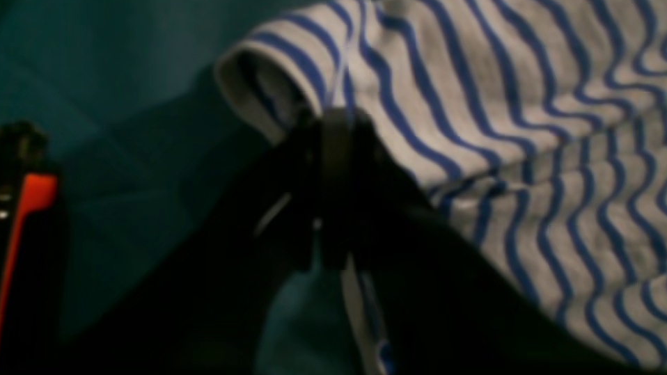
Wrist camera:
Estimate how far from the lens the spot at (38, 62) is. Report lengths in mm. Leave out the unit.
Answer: 143
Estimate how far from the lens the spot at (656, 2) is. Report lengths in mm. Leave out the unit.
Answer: 164
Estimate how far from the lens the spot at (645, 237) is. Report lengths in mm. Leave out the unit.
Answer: 191
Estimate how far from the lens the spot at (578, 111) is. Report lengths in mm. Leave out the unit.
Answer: 171
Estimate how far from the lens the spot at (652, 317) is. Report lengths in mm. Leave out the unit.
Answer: 199
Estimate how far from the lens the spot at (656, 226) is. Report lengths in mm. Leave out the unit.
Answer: 192
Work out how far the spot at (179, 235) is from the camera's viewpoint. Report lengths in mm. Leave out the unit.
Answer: 162
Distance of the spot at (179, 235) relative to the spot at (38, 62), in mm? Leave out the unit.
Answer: 87
